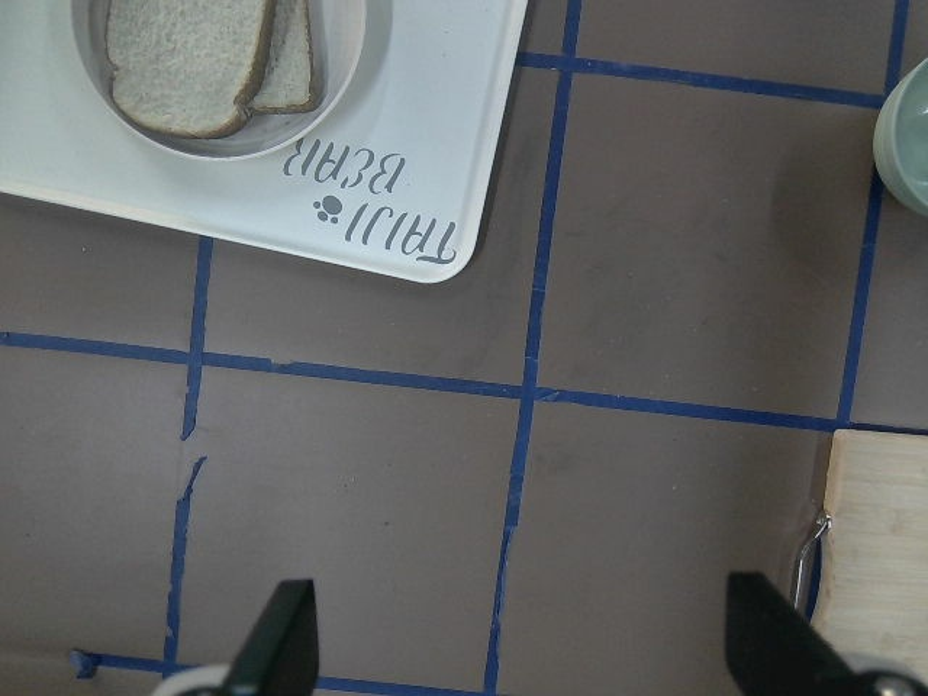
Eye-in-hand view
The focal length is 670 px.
The sideways and vertical offset from the gripper's axis to the plate at (292, 126) is 138 millimetres to the left and 179 millimetres up.
For a straight-on approach to the bread at (189, 58), shift the end effector 197 millimetres to the left and 216 millimetres up.
Along the gripper's pointing direction, the plate at (292, 126) lies ahead of the fingertips by 343 millimetres.
The fingertips would come level with the bread at (189, 58) after a forward move of 310 millimetres.
